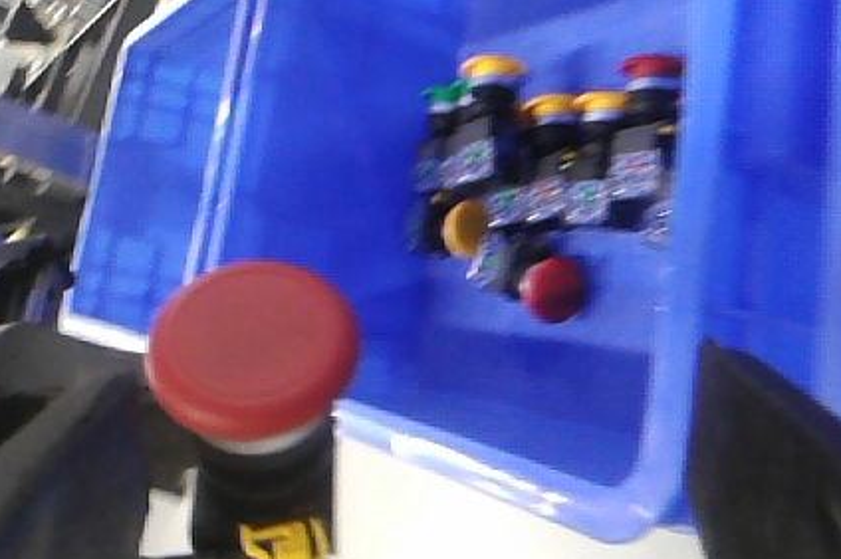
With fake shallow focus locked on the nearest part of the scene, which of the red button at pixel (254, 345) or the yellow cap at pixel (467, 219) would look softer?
the yellow cap
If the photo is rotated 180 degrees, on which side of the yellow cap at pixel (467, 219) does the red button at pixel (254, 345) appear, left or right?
right
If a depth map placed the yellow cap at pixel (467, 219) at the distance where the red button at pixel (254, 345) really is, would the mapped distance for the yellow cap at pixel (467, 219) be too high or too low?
too low
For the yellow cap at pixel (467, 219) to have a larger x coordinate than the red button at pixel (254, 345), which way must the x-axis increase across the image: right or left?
right
